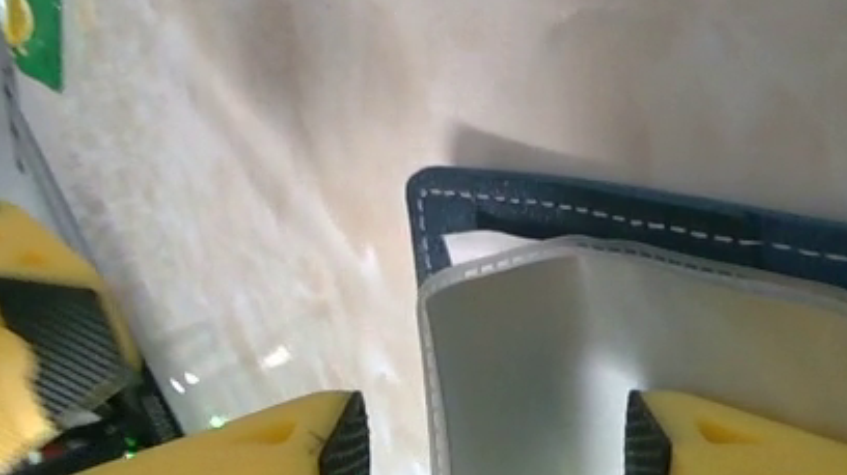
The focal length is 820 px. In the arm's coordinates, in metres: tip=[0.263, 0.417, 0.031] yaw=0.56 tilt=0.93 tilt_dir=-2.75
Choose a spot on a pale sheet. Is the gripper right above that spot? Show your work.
Pale sheet: pixel (526, 446)
Going straight down, the gripper lands at: (609, 375)
Gap right in the picture ≈ -0.008 m
Gap up in the picture ≈ -0.014 m
Picture right, in the arm's axes = (cos(yaw), sin(yaw)) = (cos(0.56), sin(0.56)) = (0.847, 0.531)
Picture up, in the arm's axes = (-sin(yaw), cos(yaw)) = (-0.531, 0.847)
Move = gap right · picture right + gap up · picture up = -0.008 · (0.847, 0.531) + (-0.014) · (-0.531, 0.847) = (0.001, -0.016) m
New position = tip + move = (0.263, 0.417) + (0.001, -0.016) = (0.264, 0.401) m
Distance to move = √(0.001² + (-0.016)²) = 0.016 m
Lined up (within 0.02 m)? 0.016 < 0.02, so yes
